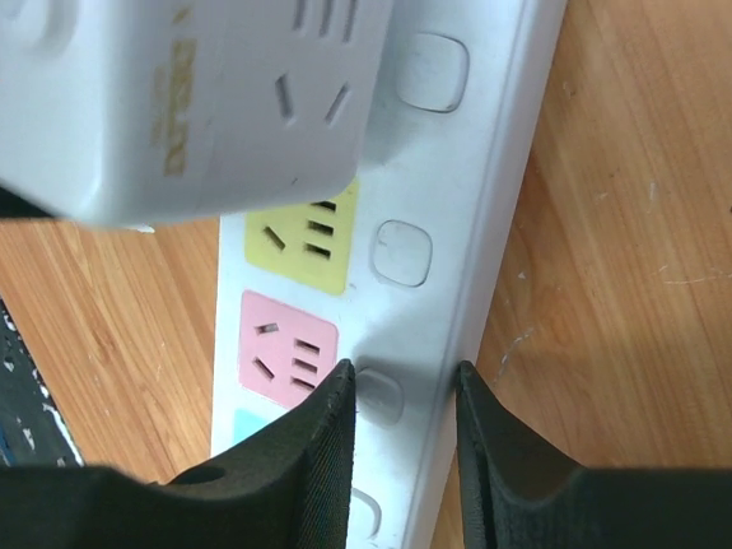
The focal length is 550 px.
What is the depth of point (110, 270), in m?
0.23
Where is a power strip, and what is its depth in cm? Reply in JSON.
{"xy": [357, 280], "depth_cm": 14.2}
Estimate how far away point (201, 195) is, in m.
0.08
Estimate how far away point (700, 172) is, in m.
0.13
